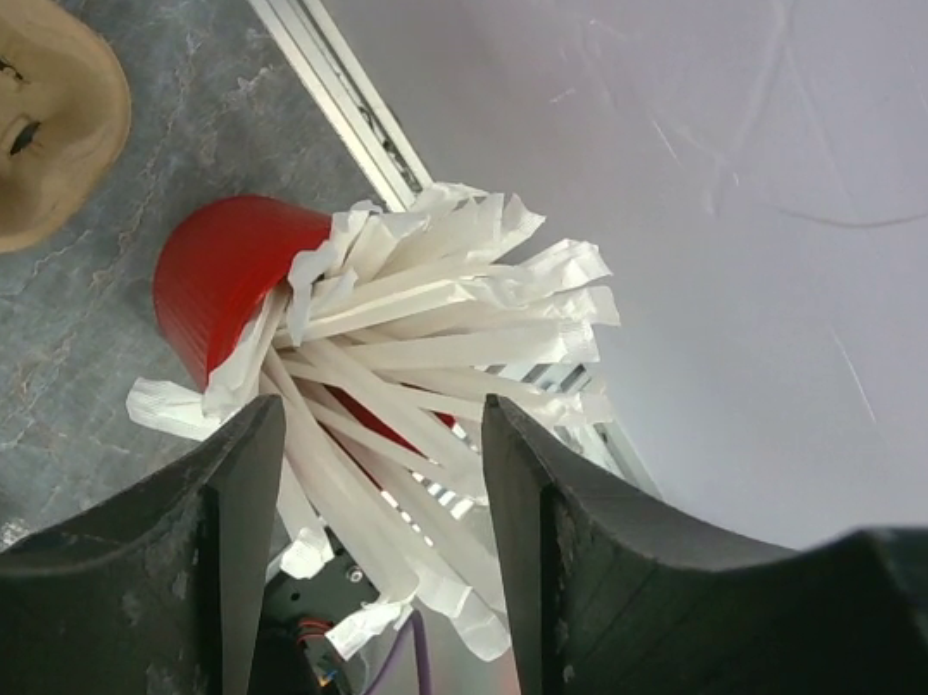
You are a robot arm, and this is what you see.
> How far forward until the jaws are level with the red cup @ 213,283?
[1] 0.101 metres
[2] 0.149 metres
1
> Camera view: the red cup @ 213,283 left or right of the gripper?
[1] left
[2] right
1
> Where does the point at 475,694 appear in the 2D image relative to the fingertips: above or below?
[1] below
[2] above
1
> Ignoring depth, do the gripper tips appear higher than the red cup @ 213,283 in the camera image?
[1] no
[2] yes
1
